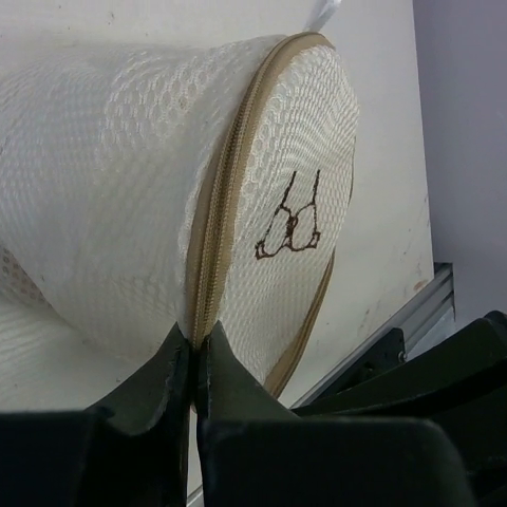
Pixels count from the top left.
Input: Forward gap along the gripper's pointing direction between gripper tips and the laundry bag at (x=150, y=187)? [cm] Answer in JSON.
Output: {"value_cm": 2.4}
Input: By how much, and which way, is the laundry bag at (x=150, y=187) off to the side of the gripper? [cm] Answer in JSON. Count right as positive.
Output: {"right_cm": -1.7}
